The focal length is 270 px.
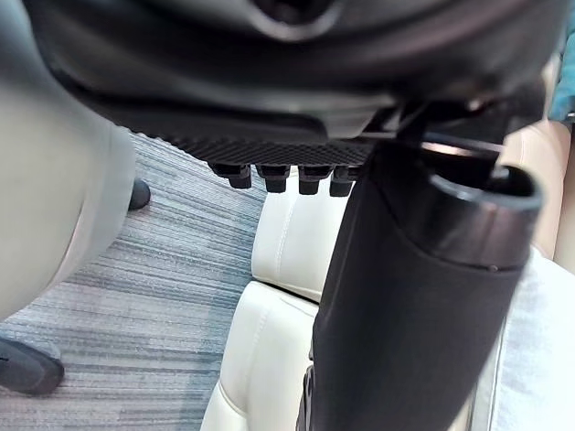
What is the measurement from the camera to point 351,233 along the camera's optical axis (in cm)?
6.1

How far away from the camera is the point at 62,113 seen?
6.58 inches

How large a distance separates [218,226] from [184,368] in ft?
1.05

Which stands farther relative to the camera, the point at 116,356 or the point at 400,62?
the point at 116,356

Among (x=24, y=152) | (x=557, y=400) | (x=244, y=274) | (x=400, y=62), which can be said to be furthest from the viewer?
(x=244, y=274)

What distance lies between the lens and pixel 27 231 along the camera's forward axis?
0.559ft

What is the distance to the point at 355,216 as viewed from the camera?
6.1 cm

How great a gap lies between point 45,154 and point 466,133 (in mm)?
208

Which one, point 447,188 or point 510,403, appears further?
point 510,403

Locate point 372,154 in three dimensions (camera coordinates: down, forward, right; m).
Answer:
(-0.014, 0.060, 0.019)

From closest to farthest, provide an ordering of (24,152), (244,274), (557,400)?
(24,152), (557,400), (244,274)

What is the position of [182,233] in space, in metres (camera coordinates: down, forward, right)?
(0.040, 0.596, -0.226)

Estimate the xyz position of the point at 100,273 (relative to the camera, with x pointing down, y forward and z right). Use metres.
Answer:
(0.109, 0.523, -0.351)

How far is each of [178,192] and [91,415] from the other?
45.9 centimetres

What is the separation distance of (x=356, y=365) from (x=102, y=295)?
60.3 cm

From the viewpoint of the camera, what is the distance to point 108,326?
52.8cm

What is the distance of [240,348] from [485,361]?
1.614 feet

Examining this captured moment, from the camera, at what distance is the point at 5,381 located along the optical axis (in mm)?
443

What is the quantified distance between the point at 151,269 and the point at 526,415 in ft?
2.13

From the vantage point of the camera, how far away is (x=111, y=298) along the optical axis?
20.94 inches

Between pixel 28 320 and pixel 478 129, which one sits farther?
pixel 28 320

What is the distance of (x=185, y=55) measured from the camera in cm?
4.3

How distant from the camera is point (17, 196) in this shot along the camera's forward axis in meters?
0.15
